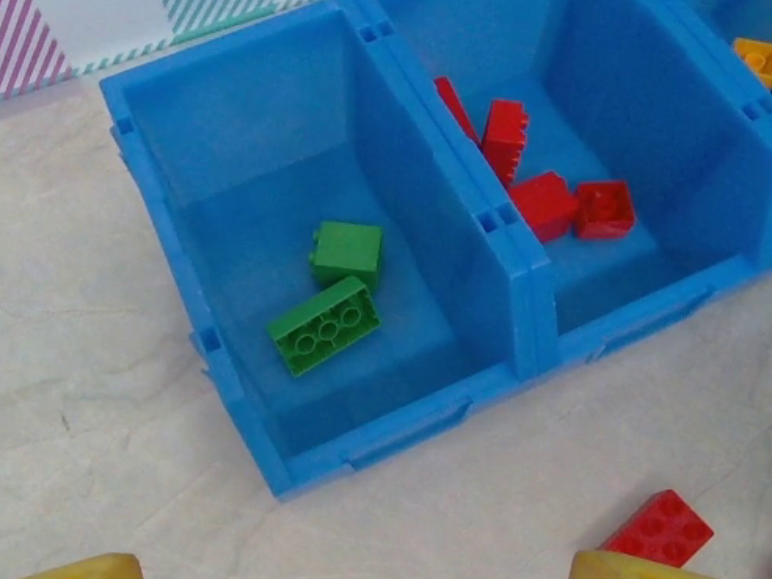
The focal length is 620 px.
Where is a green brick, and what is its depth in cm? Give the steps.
Position in the image: (338, 316)
Edge pixels: (279, 352), (371, 297)
Span in pixels = √((371 - 279)² + (352 - 297)²) = 107 px
True span ≈ 6.4 cm
Depth = focal length × true span / span in pixels = 620 × 6.4 / 107 = 37.1 cm
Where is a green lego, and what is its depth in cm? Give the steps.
Position in the image: (349, 248)
Edge pixels: (315, 252), (380, 259)
Span in pixels = √((380 - 315)² + (259 - 252)²) = 65 px
True span ≈ 4.0 cm
Depth = focal length × true span / span in pixels = 620 × 4.0 / 65 = 38.2 cm
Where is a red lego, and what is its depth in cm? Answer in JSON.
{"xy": [666, 532], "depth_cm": 33.0}
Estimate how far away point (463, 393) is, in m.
0.321
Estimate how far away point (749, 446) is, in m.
0.362
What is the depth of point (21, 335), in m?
0.405
